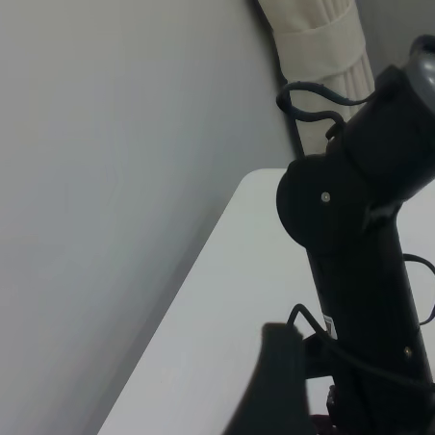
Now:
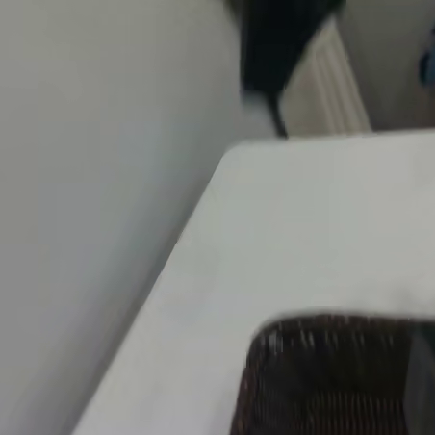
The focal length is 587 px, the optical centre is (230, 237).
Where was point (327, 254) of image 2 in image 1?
hidden
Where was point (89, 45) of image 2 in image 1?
[103, 84]
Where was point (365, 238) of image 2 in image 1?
hidden
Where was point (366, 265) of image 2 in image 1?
hidden
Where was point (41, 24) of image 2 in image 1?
[52, 59]
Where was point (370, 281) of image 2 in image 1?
hidden
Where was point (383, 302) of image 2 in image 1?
hidden
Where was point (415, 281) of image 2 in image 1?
out of view
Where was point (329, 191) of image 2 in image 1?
hidden
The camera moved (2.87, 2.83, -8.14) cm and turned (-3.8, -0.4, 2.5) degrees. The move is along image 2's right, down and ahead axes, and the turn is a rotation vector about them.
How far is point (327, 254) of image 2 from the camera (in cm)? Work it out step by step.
Match in image 1: hidden, so can't triangulate
Estimated depth ≈ 78.7 cm
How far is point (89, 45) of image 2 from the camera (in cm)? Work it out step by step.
Match in image 1: (103, 84)
Lens distortion: small
With the camera's turn undone = (103, 84) rotated by (3.8, 0.4, -2.5) degrees = (97, 48)
Shift in x = 97 − 89 = 8 px, too small to triangulate
Estimated depth ≈ 82.1 cm
